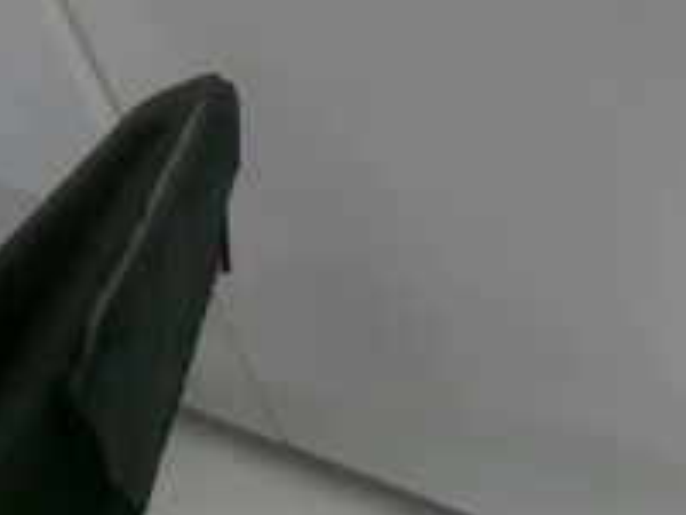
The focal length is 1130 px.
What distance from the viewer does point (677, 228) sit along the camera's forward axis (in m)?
0.340

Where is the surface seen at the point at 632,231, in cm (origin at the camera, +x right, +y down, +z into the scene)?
(9.3, -0.8, 35.3)

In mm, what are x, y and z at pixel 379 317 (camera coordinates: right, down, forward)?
(17, 26, 495)

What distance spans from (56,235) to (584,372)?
353mm

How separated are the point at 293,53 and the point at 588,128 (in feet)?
0.352

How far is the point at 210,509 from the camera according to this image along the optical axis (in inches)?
29.51

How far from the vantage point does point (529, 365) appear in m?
0.455

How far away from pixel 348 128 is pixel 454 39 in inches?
3.00

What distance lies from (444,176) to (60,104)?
0.601 ft

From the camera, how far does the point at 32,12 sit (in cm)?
44.4

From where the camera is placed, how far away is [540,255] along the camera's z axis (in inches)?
15.48

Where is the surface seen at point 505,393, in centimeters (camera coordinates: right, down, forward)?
(7.0, 5.8, 48.3)

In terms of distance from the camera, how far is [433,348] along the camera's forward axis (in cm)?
48.7

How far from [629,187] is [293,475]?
1.433 ft

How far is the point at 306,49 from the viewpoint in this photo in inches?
14.76

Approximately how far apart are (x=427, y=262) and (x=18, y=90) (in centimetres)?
19.0

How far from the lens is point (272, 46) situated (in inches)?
15.07

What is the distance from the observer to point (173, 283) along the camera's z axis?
4.48 inches
